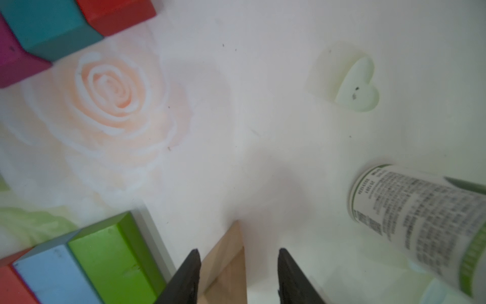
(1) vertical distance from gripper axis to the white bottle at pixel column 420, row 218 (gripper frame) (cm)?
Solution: up: 2.3 centimetres
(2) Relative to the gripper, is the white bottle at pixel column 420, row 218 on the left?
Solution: no
